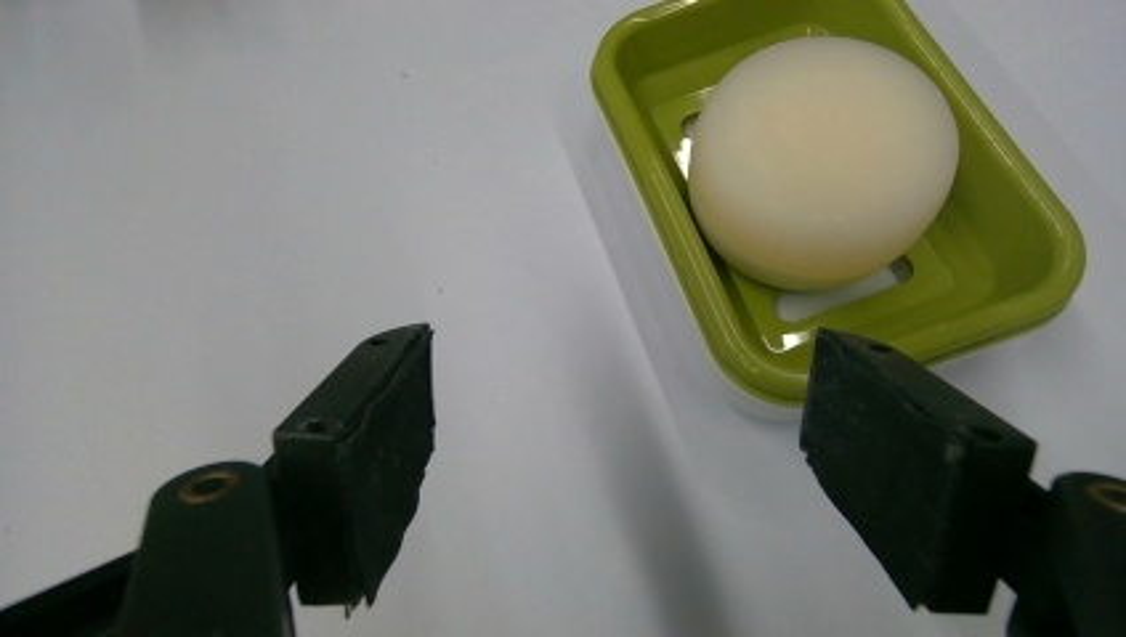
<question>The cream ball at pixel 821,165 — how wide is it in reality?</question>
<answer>approximately 6.4 cm</answer>
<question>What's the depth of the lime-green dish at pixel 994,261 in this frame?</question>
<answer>approximately 15.6 cm</answer>
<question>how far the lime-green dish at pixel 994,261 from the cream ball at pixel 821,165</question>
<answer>approximately 6.2 cm</answer>
